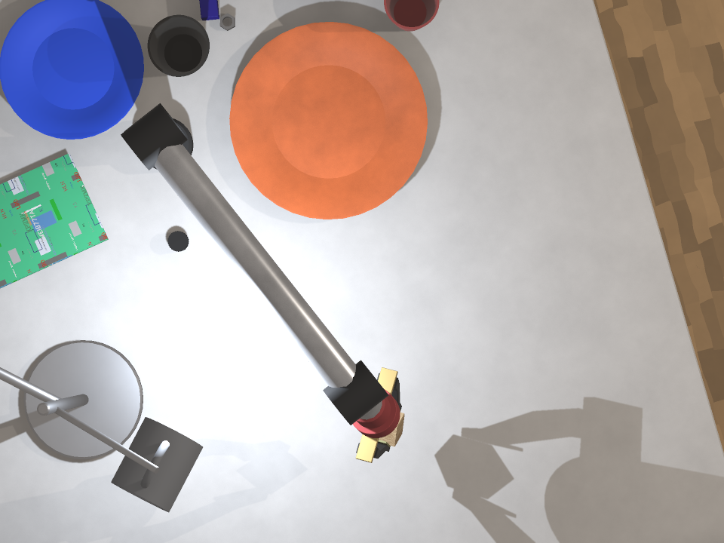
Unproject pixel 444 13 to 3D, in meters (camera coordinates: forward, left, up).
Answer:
(3.333, -0.108, 0.335)

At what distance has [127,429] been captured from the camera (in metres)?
3.306

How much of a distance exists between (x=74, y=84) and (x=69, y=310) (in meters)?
0.294

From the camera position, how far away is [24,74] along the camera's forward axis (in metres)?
3.323

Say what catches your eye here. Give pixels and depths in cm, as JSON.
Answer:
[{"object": "plate", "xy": [72, 68], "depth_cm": 332.8}, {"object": "cup", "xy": [178, 45], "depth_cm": 332.8}]

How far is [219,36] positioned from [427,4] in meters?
0.274

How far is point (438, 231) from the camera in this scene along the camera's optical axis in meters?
3.326

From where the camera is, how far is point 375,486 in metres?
3.318

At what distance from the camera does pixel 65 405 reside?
9.995 feet

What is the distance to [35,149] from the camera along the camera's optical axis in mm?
3329

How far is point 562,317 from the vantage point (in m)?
3.323

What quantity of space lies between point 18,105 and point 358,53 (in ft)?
1.460

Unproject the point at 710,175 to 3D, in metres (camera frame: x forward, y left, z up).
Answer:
(3.993, -0.543, 0.150)

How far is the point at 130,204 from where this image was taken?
3.327 metres

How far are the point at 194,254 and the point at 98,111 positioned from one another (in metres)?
0.224
